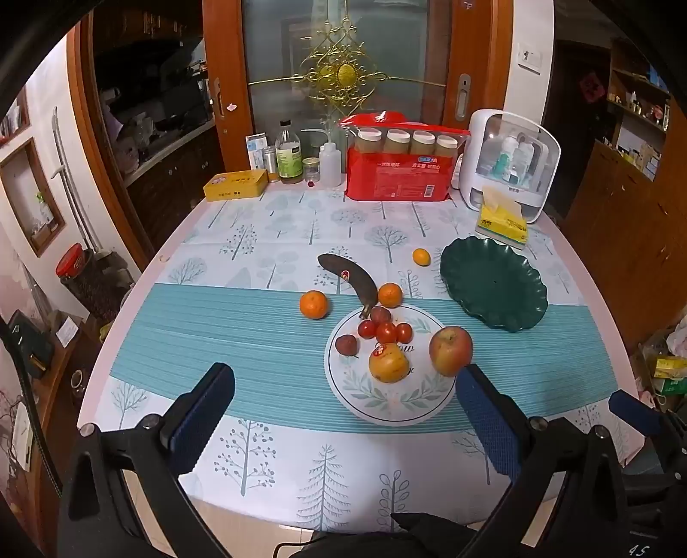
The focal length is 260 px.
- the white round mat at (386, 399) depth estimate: 0.330m
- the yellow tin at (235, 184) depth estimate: 0.667m
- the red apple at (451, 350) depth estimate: 0.319m
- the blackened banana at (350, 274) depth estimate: 0.448m
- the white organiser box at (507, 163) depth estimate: 0.553m
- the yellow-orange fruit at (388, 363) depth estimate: 0.315m
